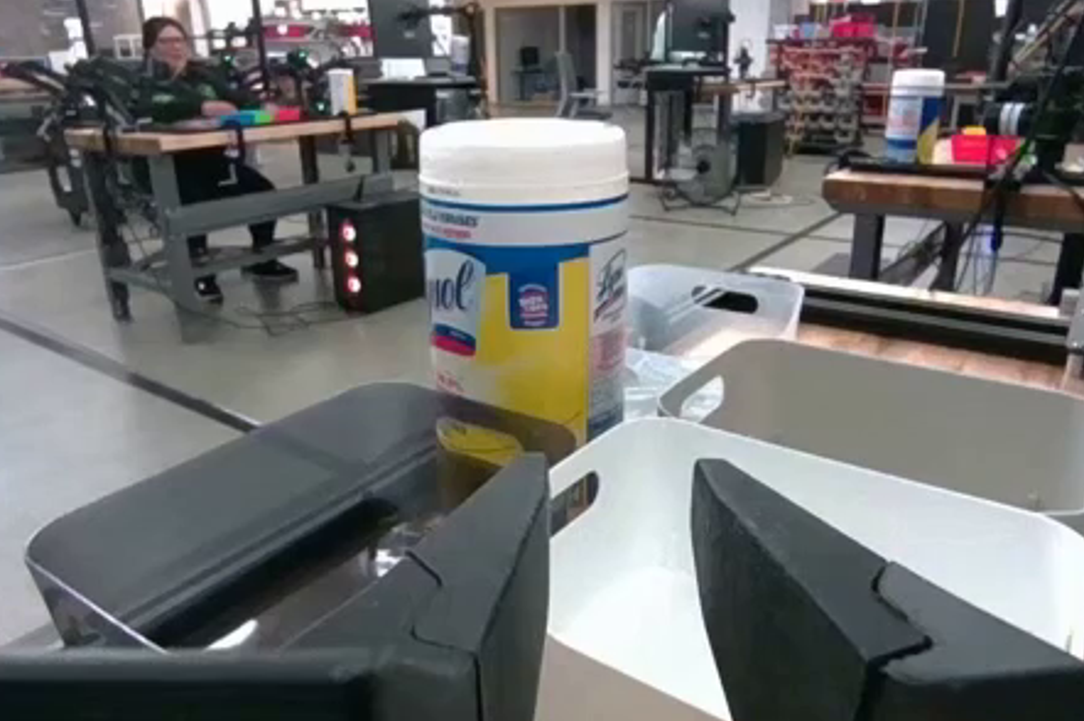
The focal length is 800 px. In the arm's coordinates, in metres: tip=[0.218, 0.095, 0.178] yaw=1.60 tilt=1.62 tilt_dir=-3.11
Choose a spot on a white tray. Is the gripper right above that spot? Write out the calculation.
White tray: at (633, 712)
Where the gripper would land: below the image
Gap right in the image ≈ 0.014 m
Gap up in the image ≈ 0.119 m
Image right, in the arm's axes = (cos(yaw), sin(yaw)) = (cos(1.60), sin(1.60)) = (-0.029, 1.000)
Image up, in the arm's axes = (-sin(yaw), cos(yaw)) = (-1.000, -0.029)
Move = gap right · image right + gap up · image up = 0.014 · (-0.029, 1.000) + 0.119 · (-1.000, -0.029) = (-0.119, 0.011) m
Goal = tip + move = (0.218, 0.095) + (-0.119, 0.011) = (0.099, 0.106) m
Distance to move = √((-0.119)² + 0.011²) = 0.120 m
Lined up (within 0.02 m)? 0.120 ≥ 0.02, so no
